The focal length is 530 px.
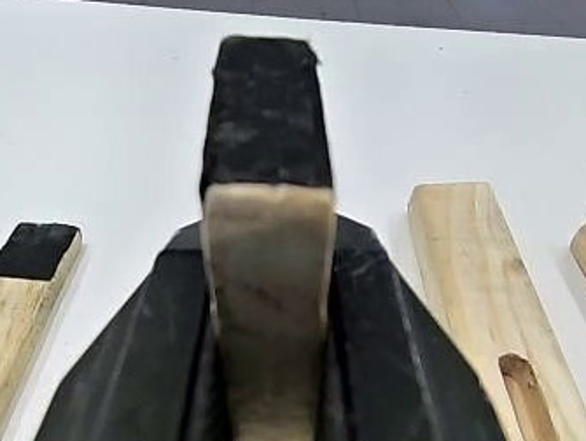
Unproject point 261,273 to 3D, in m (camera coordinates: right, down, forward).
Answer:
(-0.003, 0.006, 0.057)

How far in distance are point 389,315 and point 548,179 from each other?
22.2 cm

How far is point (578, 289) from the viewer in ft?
0.68

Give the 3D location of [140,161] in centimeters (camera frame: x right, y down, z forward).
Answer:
(-6.8, -2.6, 23.6)

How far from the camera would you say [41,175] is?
225 millimetres

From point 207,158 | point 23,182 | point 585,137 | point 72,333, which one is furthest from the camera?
point 585,137

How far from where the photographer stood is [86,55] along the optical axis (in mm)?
296

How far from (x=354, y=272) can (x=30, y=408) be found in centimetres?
13.0

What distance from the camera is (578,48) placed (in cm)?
36.0

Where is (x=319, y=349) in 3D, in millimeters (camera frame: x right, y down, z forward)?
(3, 15, 64)

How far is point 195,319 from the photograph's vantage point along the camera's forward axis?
0.06m

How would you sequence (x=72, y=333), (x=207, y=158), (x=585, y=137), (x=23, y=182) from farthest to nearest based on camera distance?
(x=585, y=137), (x=23, y=182), (x=72, y=333), (x=207, y=158)

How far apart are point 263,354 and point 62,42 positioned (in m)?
0.30

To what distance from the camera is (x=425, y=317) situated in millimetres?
66

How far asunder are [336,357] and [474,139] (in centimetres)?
23.7

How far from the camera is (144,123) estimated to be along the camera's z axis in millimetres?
257

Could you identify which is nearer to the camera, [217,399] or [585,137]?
[217,399]

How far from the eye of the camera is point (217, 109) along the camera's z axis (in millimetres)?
61

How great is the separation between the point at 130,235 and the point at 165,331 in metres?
0.15

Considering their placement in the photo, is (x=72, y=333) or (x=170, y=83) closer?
(x=72, y=333)

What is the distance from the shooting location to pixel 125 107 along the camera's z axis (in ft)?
0.87

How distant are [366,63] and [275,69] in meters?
0.27

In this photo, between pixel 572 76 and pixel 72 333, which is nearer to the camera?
pixel 72 333
